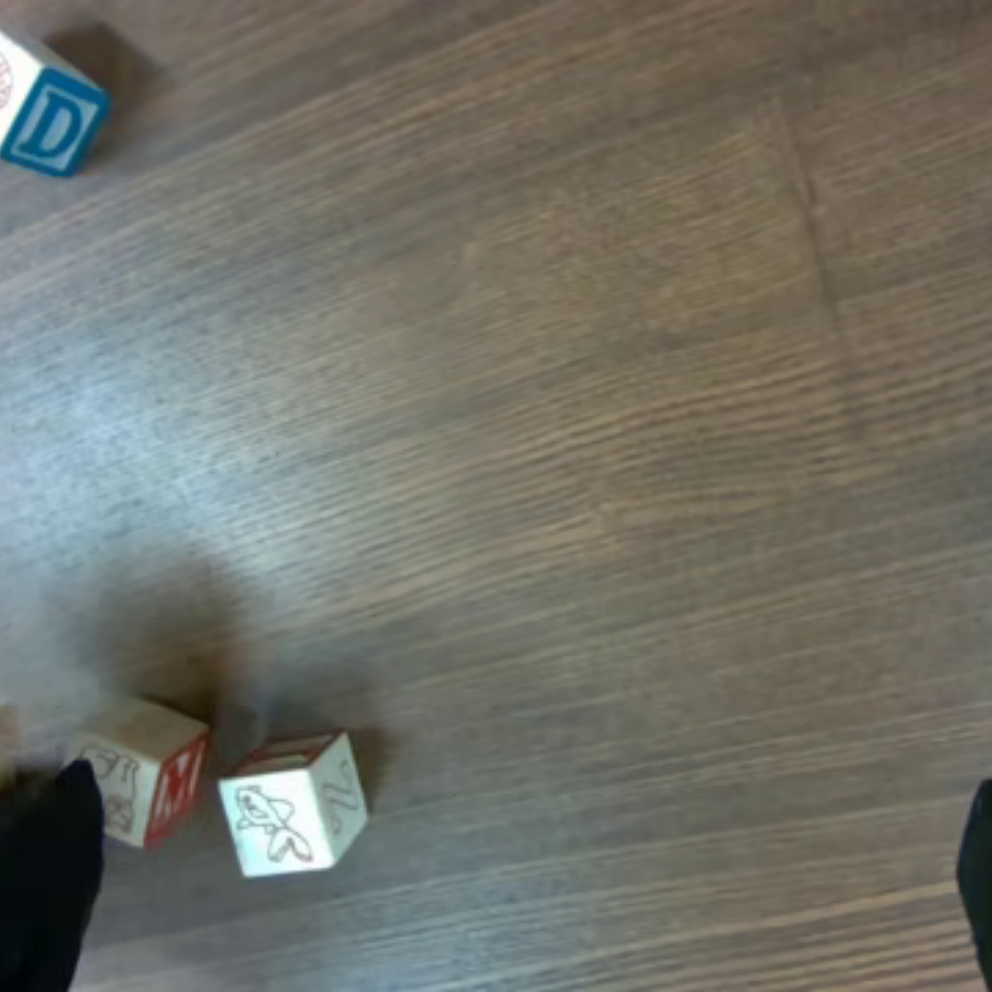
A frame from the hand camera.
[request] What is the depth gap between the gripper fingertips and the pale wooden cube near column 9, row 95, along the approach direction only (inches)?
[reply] 7.7in
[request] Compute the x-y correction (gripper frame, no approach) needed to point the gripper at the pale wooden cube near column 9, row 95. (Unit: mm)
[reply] 145mm to the left, then 70mm up
